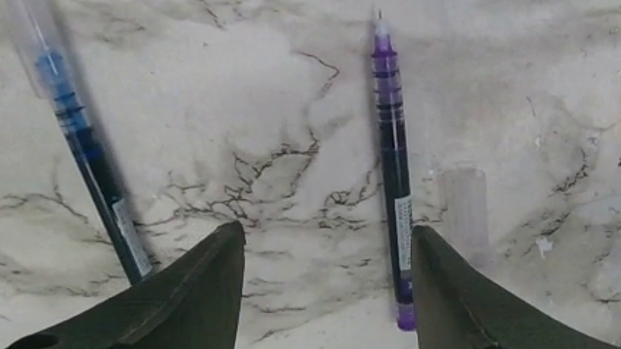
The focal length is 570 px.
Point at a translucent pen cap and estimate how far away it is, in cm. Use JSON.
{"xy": [461, 180], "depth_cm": 20.9}
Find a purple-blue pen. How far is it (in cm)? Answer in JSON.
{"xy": [385, 64], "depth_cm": 18.8}
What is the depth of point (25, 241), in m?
0.208
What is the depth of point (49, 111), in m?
0.193
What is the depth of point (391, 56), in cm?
18.8
